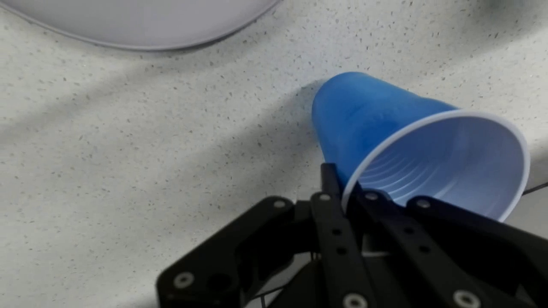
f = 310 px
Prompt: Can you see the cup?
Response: yes

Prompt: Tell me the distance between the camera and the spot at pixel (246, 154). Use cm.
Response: Somewhere near 29.3 cm.

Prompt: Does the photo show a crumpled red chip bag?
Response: no

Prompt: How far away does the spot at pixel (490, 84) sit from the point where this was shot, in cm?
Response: 29.7 cm or so.

